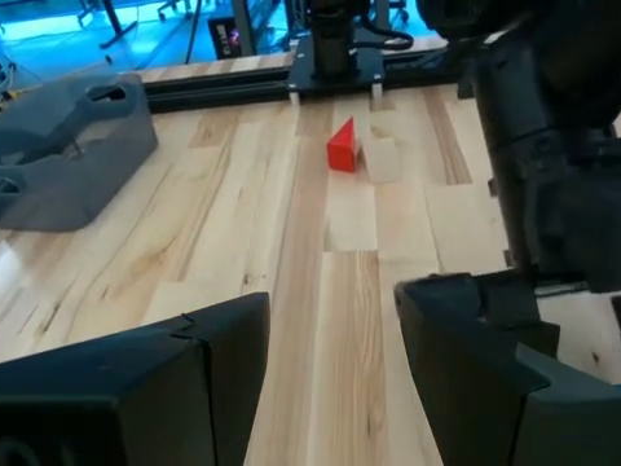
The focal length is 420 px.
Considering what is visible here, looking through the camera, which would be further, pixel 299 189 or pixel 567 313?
pixel 299 189

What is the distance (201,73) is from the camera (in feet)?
2.227

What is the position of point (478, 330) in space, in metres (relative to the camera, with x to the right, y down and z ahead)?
(0.032, 0.019, 0.080)

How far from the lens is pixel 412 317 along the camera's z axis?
0.315 ft

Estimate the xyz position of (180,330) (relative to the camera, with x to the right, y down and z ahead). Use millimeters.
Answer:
(-22, 17, 71)

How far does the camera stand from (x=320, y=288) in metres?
0.314

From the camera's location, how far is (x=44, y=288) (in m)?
0.350

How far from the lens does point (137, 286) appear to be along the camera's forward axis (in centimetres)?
33.8

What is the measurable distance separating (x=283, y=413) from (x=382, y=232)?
169 millimetres

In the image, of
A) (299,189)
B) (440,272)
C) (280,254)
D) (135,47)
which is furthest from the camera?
(135,47)

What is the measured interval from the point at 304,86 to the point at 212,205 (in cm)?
22.6

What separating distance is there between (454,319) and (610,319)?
0.243m

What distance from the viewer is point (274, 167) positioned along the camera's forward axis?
17.62 inches

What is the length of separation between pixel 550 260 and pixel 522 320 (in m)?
0.030

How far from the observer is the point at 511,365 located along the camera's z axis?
66 mm

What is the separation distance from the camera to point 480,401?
6.8 centimetres

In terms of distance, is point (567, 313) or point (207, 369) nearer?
point (207, 369)

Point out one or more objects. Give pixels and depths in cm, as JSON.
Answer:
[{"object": "wood block", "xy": [384, 158], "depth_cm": 42.7}, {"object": "red wedge", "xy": [342, 145], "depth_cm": 41.2}]
